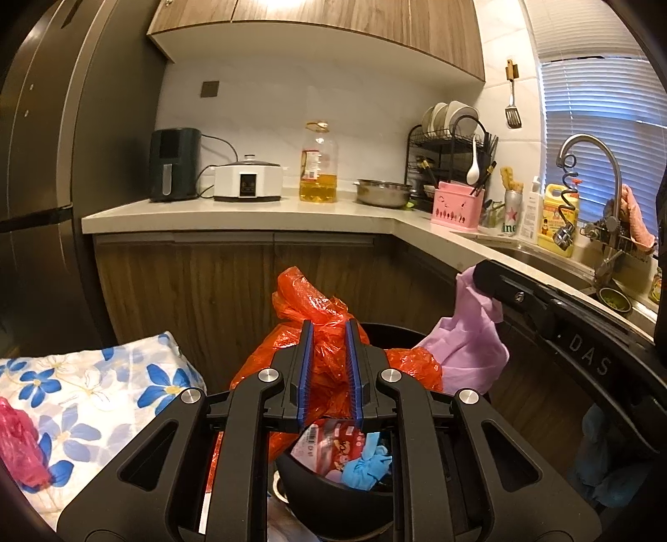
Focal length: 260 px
I want the one farther from the camera, the red printed wrapper at [333, 444] or the orange bag at [310, 311]. Answer: the red printed wrapper
30 millimetres — is the spot at pixel [201, 456] closer than that to the camera? Write 1 for yes and 0 for no. Answer: 0
Which is at less depth: the spot at pixel [161, 299] or the spot at pixel [254, 74]? Answer: the spot at pixel [161, 299]
From this vantage point, how far off is the spot at pixel [221, 416]? No need to be exact. Spell it out. Answer: sixty-three millimetres
distance camera the spot at pixel [340, 47]
No need to be exact. Spell it out. Answer: eight hundred six millimetres
